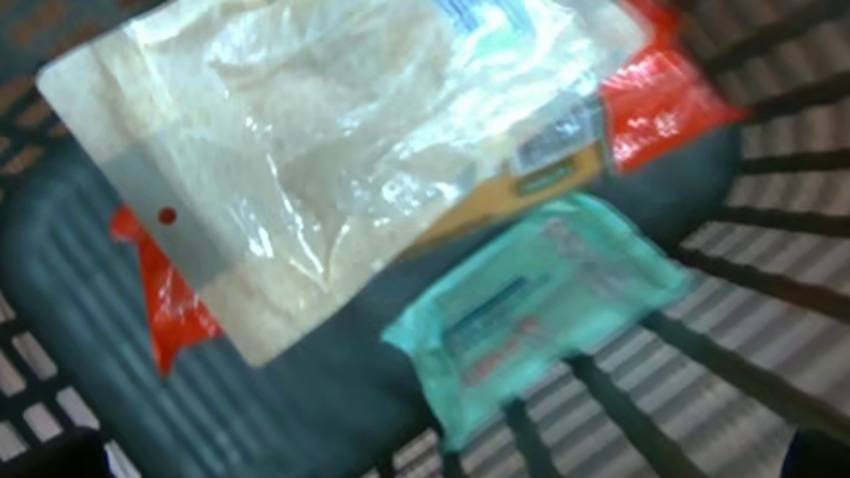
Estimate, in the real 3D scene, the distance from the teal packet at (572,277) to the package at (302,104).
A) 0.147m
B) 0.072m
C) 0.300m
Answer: A
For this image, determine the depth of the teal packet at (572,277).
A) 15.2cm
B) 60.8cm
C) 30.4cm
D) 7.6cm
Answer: C
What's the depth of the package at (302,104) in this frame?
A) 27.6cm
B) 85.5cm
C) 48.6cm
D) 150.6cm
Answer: A
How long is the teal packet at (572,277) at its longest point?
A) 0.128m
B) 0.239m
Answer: A
